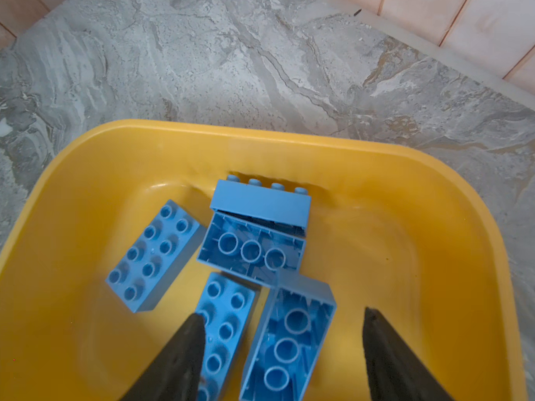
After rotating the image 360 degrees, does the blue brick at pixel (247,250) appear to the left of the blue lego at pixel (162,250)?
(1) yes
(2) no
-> 2
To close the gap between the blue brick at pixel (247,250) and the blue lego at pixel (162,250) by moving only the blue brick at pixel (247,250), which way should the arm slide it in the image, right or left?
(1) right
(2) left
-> 2
